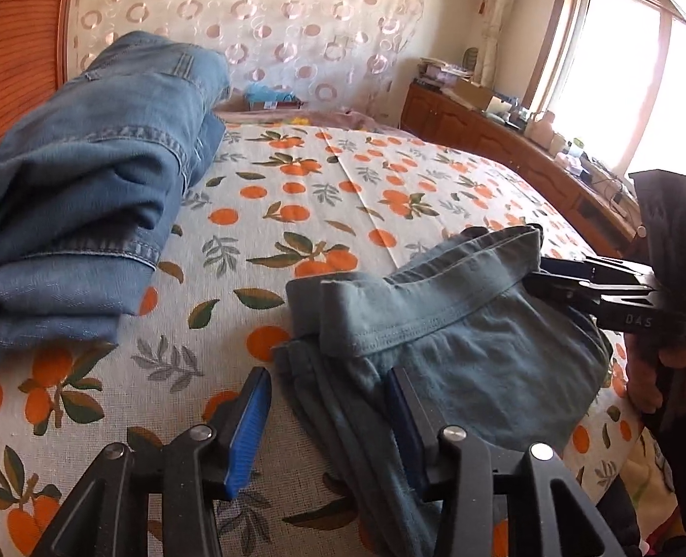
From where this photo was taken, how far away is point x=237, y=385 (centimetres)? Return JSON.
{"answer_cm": 12.1}
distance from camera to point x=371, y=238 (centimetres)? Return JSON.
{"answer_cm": 21.9}
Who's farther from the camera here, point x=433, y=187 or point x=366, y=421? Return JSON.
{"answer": "point x=433, y=187"}
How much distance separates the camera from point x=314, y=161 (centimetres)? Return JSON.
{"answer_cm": 29.3}
